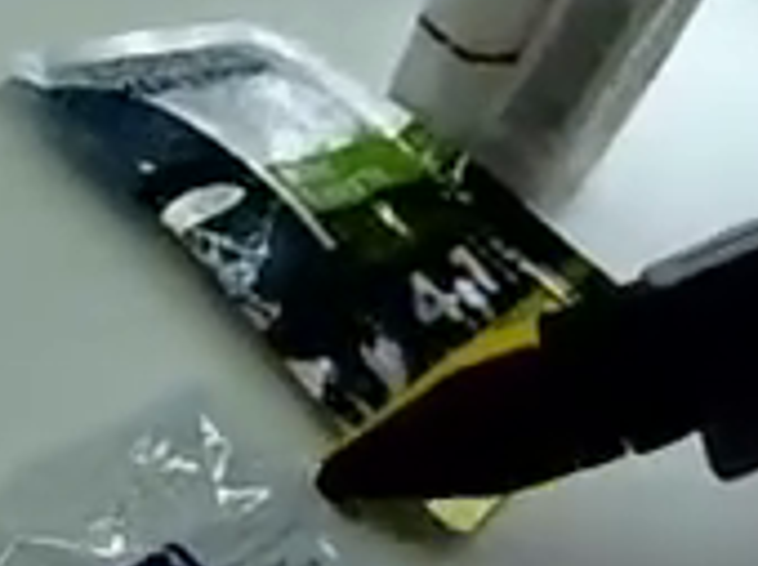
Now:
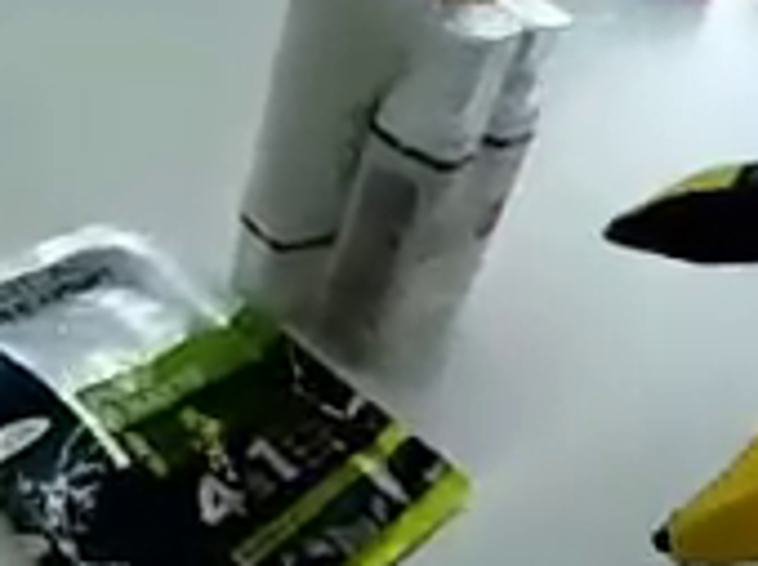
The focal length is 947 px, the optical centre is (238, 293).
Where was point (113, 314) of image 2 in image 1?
[281, 103]
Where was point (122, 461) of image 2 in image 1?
[329, 243]
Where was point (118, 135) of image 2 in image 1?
out of view
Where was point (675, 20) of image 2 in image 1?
out of view
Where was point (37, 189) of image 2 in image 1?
out of view
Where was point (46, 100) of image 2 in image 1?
out of view
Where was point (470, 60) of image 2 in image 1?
out of view
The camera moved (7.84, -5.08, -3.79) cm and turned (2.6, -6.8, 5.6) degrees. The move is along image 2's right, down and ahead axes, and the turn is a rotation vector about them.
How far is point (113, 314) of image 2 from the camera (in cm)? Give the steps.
In image 1: (281, 103)
Lens distortion: small
Without the rotation = (281, 103) rotated by (-2.6, 6.8, -5.6) degrees = (377, 137)
Parallax in x = 377 - 113 = 264 px
Pixels from centre = 377 - 238 = 139 px
Depth = (focal length * move right - pixels from centre * move ahead) / parallax = (947 * 7.84 - 139 * (-3.79)) / 264 = (7424.48 - (-526.81)) / 264 = 7951.29 / 264 = 30.1 cm
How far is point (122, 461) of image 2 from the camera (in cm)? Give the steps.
In image 1: (329, 243)
Lens distortion: small
Without the rotation = (329, 243) rotated by (-2.6, 6.8, -5.6) degrees = (441, 271)
Parallax in x = 441 - 122 = 319 px
Pixels from centre = 441 - 238 = 203 px
Depth = (focal length * move right - pixels from centre * move ahead) / parallax = (947 * 7.84 - 203 * (-3.79)) / 319 = (7424.48 - (-769.37)) / 319 = 8193.85 / 319 = 25.7 cm
